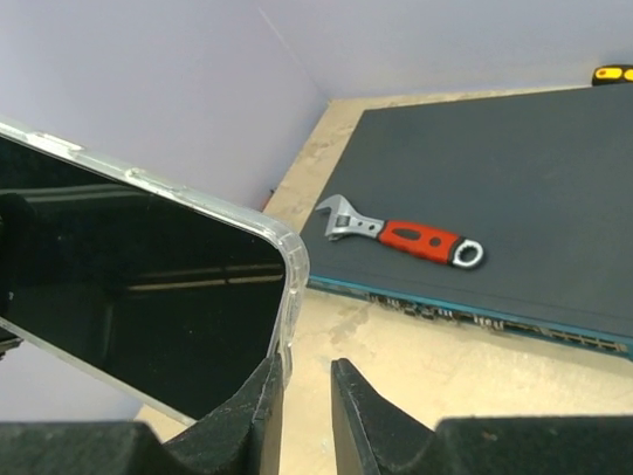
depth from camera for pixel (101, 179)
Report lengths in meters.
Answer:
It's roughly 0.158 m from the lens.
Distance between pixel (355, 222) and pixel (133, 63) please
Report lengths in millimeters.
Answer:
388 mm or so.
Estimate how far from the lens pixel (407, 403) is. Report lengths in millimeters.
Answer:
I'd say 528 mm.
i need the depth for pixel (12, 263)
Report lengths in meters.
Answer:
The depth is 0.185 m.
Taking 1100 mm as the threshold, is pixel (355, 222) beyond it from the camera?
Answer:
no
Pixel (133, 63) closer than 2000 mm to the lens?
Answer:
yes
